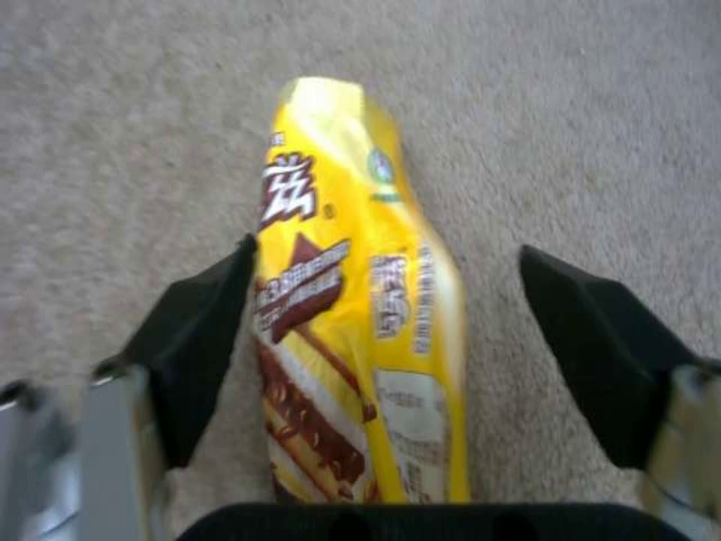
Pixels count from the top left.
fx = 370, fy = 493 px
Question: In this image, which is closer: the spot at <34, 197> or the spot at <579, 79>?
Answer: The spot at <34, 197>

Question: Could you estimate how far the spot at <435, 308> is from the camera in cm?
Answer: ~11.6 centimeters

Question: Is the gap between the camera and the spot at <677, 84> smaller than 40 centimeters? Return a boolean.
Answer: True

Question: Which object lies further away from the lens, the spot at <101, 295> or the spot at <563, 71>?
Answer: The spot at <563, 71>

